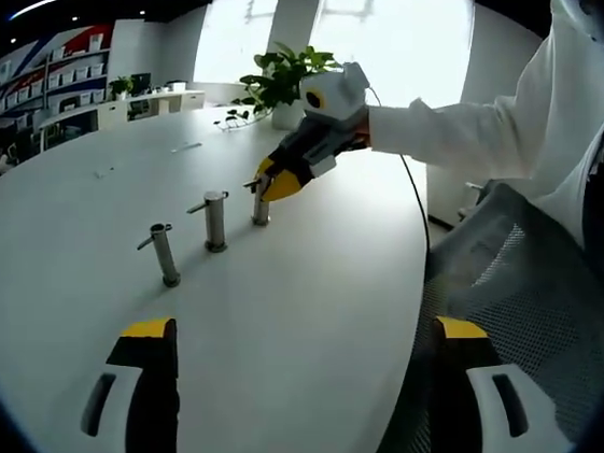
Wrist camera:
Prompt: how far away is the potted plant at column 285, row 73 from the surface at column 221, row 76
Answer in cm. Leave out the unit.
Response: 319.4

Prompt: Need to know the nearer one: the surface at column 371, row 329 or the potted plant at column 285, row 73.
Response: surface at column 371, row 329

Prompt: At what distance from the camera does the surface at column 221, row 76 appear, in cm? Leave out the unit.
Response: 297.9

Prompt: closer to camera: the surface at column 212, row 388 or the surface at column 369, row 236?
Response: surface at column 212, row 388

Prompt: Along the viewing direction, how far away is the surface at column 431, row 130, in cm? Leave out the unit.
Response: 24.7

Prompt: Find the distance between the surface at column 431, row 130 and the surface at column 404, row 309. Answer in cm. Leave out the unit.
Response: 22.6

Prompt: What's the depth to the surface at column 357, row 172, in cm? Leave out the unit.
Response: 56.0

